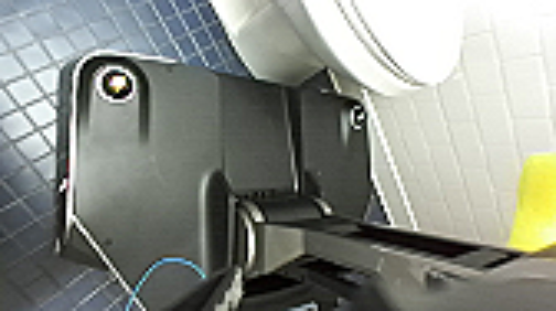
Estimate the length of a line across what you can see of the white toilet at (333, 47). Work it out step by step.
Physical size ≈ 55.3 cm
Endpoints: (236, 47), (458, 47)
Size in the image = 458 − 236 = 222 px
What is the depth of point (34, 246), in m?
0.62
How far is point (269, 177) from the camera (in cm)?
60.6
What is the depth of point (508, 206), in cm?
87.8
